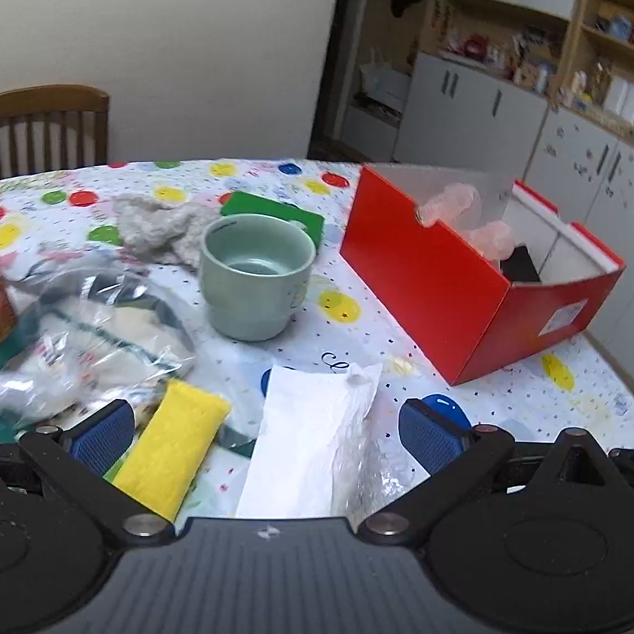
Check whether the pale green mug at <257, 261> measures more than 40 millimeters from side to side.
yep

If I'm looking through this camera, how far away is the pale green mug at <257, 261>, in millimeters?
349 millimeters

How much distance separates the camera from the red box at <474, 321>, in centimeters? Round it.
28 centimeters

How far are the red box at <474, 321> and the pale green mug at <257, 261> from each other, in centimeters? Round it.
18 centimeters

